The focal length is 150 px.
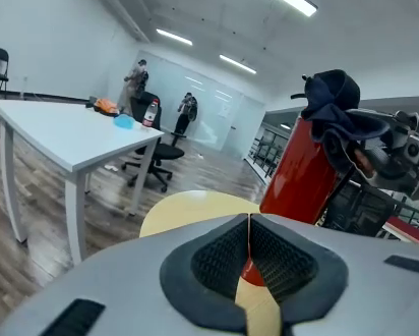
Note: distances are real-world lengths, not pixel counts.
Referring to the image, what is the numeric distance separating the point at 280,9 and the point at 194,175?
3.854 metres

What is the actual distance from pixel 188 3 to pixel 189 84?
2546mm

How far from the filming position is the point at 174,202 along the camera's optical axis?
1.808 ft

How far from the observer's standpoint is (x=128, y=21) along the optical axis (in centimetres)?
322.4

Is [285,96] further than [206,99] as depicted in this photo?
No

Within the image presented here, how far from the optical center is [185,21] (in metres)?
3.729

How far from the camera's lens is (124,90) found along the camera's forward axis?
511.6 centimetres

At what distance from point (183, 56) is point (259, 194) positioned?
513.6 centimetres

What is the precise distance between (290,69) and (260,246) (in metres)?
5.780

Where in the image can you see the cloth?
[335,99]

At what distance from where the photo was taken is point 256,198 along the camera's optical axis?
2.759m

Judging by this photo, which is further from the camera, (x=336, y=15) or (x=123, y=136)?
(x=336, y=15)

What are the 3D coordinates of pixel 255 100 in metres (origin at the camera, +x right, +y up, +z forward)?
(1.581, 2.392, 4.878)

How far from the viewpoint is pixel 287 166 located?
0.930 ft

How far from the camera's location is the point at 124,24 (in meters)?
3.534

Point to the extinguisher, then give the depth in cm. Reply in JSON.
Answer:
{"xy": [304, 175], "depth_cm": 25.7}

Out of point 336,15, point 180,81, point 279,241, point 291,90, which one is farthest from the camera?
point 180,81

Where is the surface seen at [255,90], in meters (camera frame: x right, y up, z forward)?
(1.566, 2.756, 4.779)

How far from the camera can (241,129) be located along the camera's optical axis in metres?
5.159
